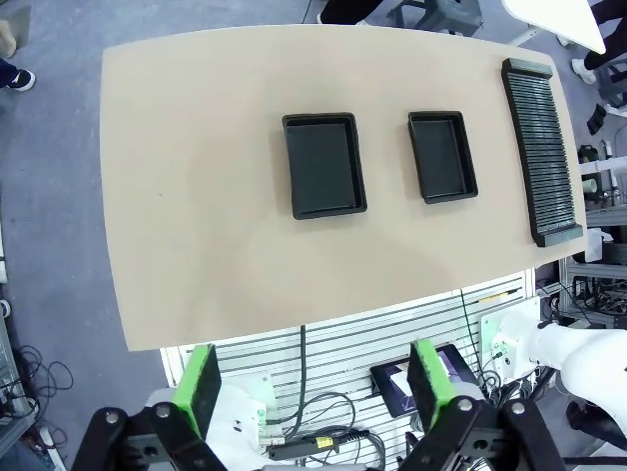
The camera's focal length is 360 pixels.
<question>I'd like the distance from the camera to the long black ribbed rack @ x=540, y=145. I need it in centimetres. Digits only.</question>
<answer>77.3</answer>
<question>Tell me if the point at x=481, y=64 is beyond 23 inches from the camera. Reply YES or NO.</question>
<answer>YES</answer>
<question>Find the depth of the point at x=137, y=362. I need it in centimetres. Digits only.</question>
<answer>139.9</answer>
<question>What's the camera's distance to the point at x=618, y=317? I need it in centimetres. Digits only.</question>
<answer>135.2</answer>
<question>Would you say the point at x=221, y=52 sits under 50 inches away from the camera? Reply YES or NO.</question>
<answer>YES</answer>
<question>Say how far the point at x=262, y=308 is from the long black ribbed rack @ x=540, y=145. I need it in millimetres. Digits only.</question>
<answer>778</answer>
